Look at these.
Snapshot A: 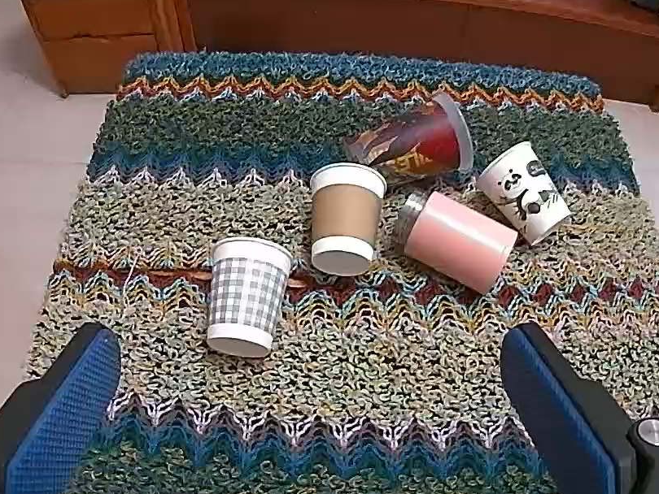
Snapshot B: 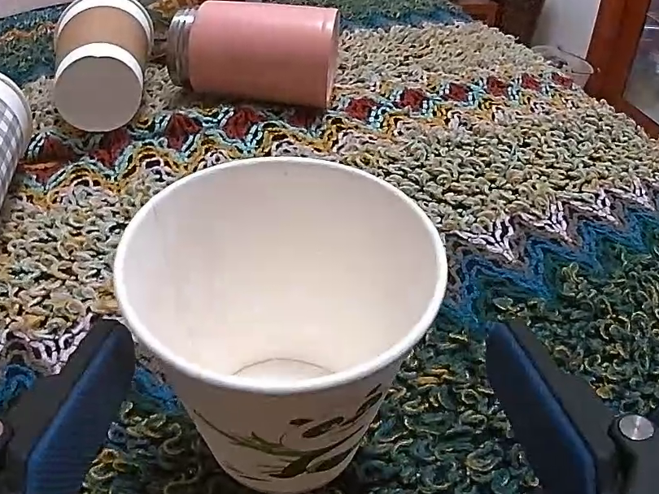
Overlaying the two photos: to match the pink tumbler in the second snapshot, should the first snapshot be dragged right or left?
left
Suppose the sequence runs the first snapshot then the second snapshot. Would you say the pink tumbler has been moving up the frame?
yes
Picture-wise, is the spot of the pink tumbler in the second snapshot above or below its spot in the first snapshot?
above
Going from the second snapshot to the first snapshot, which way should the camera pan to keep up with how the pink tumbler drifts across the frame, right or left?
right
